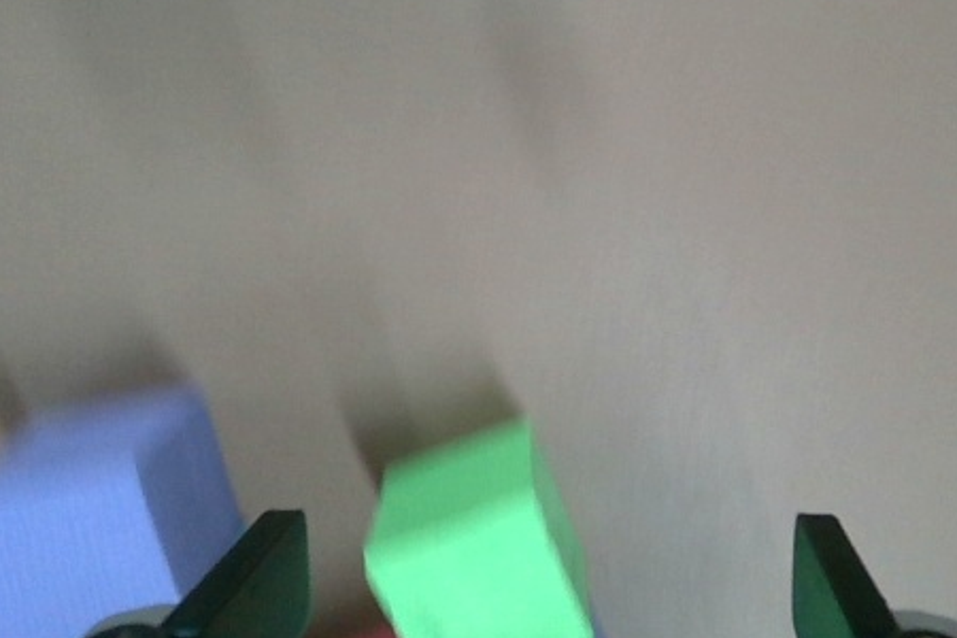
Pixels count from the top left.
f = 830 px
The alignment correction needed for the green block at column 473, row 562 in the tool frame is 0.030 meters to the left and 0.044 meters down.
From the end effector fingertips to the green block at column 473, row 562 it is 0.104 meters.
